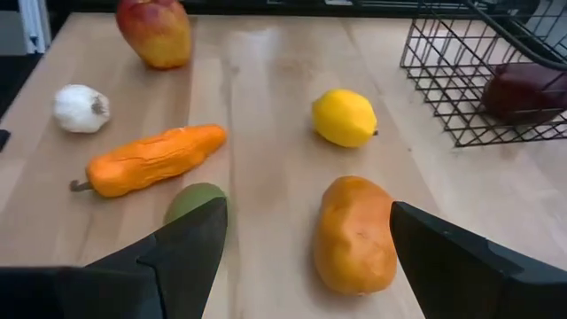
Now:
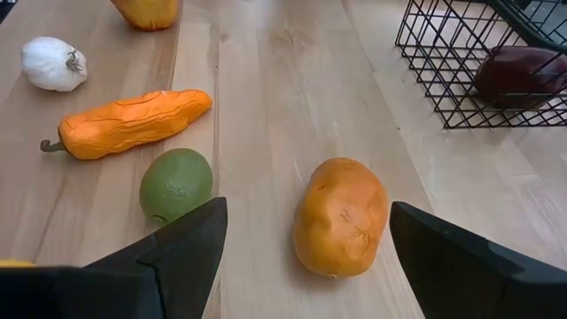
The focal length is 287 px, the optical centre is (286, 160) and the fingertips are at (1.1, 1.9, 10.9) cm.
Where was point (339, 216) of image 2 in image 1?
[357, 234]
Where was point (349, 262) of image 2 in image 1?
[373, 279]
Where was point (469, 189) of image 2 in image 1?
[487, 206]
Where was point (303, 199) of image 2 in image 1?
[319, 222]
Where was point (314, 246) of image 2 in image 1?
[338, 267]
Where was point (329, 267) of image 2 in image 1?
[352, 286]
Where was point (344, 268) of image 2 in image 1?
[369, 284]
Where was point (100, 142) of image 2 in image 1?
[124, 180]
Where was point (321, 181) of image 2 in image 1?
[334, 202]
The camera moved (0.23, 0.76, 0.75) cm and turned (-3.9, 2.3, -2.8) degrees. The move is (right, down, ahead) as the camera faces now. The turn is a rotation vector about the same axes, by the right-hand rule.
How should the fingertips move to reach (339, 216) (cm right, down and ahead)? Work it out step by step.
In image 1: (357, 234)
Lens distortion: small
With the camera's turn undone = (357, 234) rotated by (3.9, -2.3, 2.8) degrees = (341, 216)
Disparity in x = 341 - 339 = 2 px, too small to triangulate
Depth by eye ≈ 18.0 cm
Right of the camera = (x - centre x) · depth / focal length = (339 - 286) · 18.0 / 287 = 3.3 cm
Down from the camera = (y - centre y) · depth / focal length = (216 - 160) · 18.0 / 287 = 3.5 cm
From the fingertips = (right, down, depth) - fingertips = (3.3, 3.5, 18.0) - (1.1, 1.9, 10.9) = (2.2, 1.6, 7.1) cm
Between the fingers? no
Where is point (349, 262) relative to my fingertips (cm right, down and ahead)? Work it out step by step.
In image 1: (373, 279)
Lens distortion: small
With the camera's turn undone = (373, 279) rotated by (3.9, -2.3, 2.8) degrees = (353, 259)
Disparity in x = 353 - 349 = 4 px, too small to triangulate
Depth by eye ≈ 17.7 cm
Right of the camera = (x - centre x) · depth / focal length = (349 - 286) · 17.7 / 287 = 3.9 cm
Down from the camera = (y - centre y) · depth / focal length = (262 - 160) · 17.7 / 287 = 6.3 cm
From the fingertips = (right, down, depth) - fingertips = (3.9, 6.3, 17.7) - (1.1, 1.9, 10.9) = (2.8, 4.4, 6.8) cm
Between the fingers? no
